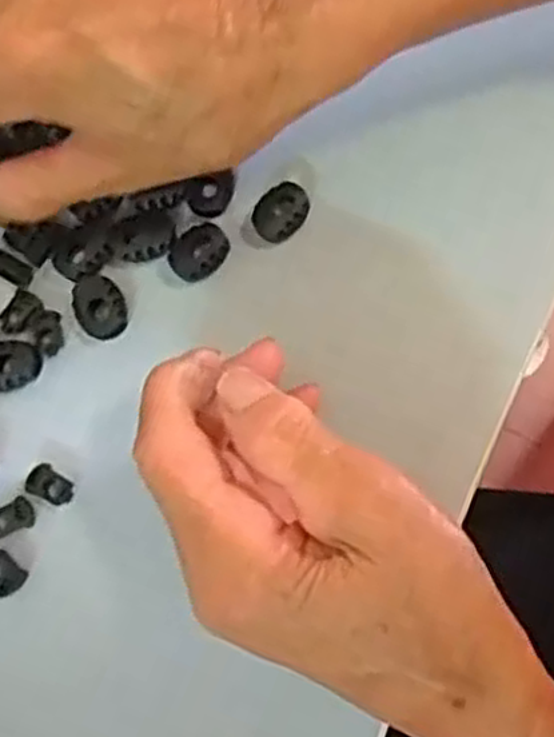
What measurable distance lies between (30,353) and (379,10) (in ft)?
0.539

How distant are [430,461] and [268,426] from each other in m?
0.075

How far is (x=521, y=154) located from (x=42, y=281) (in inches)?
7.09

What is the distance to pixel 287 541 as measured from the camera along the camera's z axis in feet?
0.822

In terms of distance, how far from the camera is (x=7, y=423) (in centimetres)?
32.1

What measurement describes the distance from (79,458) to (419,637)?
13.3 cm

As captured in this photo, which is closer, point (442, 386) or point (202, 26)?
point (202, 26)

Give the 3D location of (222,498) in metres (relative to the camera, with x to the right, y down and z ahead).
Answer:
(-0.014, 0.033, 0.253)

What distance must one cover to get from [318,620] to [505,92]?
0.201m

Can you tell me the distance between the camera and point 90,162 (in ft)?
0.909

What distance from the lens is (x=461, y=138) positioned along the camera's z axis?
1.086 ft

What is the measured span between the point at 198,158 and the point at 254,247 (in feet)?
0.206

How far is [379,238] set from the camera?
0.319 meters

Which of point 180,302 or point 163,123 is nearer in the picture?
point 163,123

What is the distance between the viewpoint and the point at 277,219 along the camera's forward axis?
1.043ft

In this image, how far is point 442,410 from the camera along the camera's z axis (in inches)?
12.24

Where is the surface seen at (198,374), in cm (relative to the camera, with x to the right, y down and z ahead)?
(-2.3, 0.1, 27.7)

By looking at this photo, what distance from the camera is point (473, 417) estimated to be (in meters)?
0.309

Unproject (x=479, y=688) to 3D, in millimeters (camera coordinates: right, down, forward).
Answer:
(53, 81, 246)

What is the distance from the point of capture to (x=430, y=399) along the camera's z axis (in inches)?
12.30

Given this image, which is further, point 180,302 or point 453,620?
point 180,302
